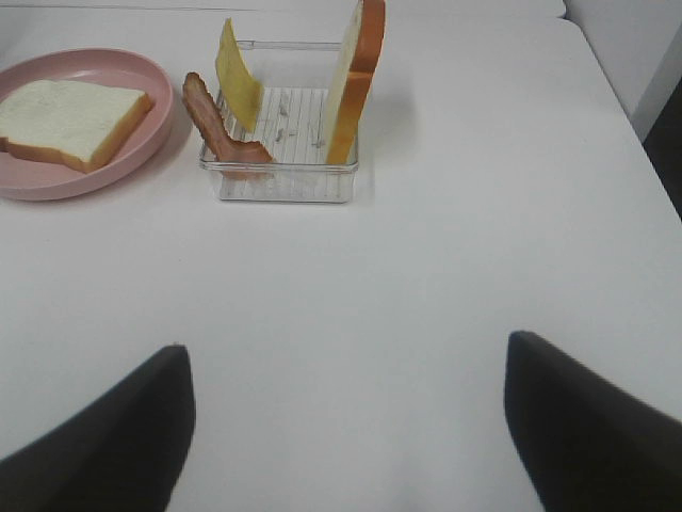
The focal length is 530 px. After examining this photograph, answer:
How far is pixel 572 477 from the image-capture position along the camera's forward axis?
0.303 feet

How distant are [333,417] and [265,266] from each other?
0.136 meters

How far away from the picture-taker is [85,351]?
382mm

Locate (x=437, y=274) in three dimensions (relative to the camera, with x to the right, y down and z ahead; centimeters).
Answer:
(7.7, 3.1, 42.5)

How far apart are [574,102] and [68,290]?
51.5cm

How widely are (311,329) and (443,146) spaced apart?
0.781 feet

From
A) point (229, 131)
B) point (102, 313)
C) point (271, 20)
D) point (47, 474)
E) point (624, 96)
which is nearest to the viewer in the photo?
point (47, 474)

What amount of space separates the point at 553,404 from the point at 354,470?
0.852ft

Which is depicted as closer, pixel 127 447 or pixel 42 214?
pixel 127 447

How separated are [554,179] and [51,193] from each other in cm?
44.4

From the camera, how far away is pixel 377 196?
48.0 cm

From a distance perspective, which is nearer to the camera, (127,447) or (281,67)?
(127,447)

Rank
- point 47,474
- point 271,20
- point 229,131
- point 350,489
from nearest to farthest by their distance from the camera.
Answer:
point 47,474, point 350,489, point 229,131, point 271,20

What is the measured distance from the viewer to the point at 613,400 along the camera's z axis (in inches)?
3.42

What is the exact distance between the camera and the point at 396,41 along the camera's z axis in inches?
25.26

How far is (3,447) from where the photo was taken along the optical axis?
0.339 meters

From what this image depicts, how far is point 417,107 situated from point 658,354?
32.0 cm

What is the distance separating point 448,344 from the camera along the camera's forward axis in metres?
0.384

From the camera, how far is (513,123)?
54.6 cm

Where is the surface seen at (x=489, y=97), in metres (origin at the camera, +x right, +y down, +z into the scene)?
(0.159, -0.148, 0.572)

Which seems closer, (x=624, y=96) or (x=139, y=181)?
(x=139, y=181)

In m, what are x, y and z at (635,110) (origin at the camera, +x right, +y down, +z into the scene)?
(0.299, -0.128, 0.545)

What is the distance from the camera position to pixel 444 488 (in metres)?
0.322
